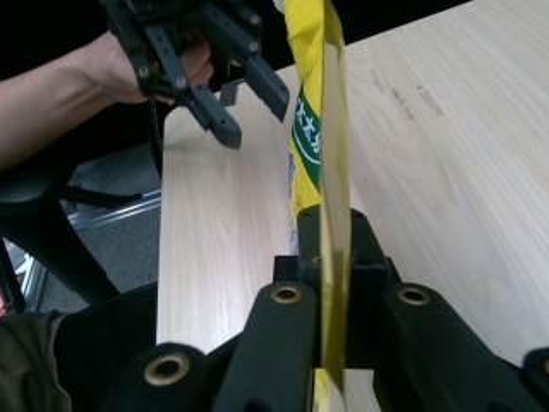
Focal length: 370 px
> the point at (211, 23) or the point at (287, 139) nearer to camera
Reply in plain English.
Measured from the camera, the closer of the point at (211, 23) and the point at (287, 139) is the point at (211, 23).
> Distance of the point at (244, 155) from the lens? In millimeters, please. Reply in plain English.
Along the camera's viewing axis, the point at (244, 155) is 393 millimetres out.
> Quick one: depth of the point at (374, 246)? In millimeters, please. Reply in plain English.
The point at (374, 246) lies at roughly 84 millimetres from the camera.
